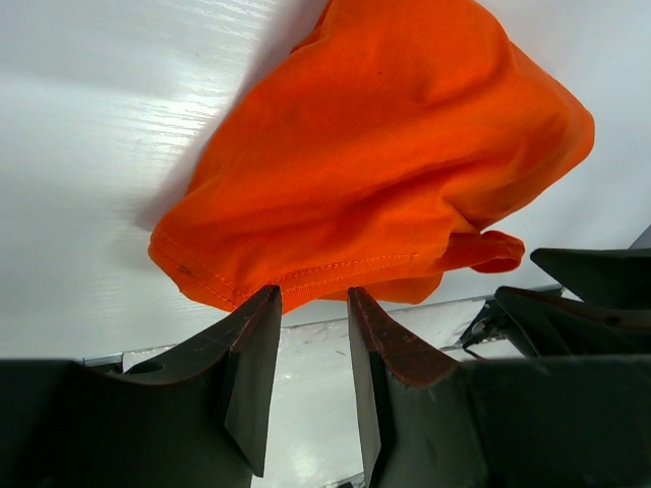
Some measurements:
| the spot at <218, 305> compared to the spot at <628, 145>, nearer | The spot at <218, 305> |
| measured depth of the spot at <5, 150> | 15.8 centimetres |
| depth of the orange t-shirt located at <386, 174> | 20.4 centimetres |
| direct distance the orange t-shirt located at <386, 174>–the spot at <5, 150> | 16.6 centimetres |
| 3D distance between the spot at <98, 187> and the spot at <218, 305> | 7.9 centimetres |
